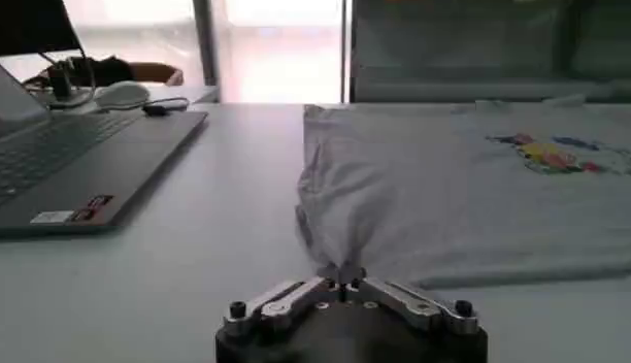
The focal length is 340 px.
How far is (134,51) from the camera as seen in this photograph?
179.3 cm

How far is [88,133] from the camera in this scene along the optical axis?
47.2 cm

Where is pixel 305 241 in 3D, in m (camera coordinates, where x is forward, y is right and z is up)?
(0.258, -0.007, -0.046)

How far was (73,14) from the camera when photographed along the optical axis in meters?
1.740

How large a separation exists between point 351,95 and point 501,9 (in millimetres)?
843

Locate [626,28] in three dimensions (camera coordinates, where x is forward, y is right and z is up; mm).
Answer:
(1361, 1249, 615)

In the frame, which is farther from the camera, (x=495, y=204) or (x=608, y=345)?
(x=495, y=204)

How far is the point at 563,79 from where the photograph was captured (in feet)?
4.107

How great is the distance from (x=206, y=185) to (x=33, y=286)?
0.536ft

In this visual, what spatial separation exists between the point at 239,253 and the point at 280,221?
0.165 feet

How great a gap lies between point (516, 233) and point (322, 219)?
6.04 inches

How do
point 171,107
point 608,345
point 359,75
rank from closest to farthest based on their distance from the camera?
point 608,345, point 171,107, point 359,75

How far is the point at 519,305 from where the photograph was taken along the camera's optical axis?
0.197 metres

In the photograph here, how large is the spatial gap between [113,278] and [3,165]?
265 millimetres

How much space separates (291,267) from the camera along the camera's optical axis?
0.231 meters

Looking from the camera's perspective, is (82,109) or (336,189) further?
(82,109)

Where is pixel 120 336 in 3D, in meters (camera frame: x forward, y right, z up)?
(0.182, -0.105, -0.084)

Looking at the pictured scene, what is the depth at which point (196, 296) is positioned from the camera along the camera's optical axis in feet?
0.681

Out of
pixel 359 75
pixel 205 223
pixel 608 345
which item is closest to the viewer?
pixel 608 345

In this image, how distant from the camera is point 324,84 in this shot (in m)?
1.753

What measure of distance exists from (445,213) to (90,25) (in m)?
2.101

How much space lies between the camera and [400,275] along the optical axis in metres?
0.220
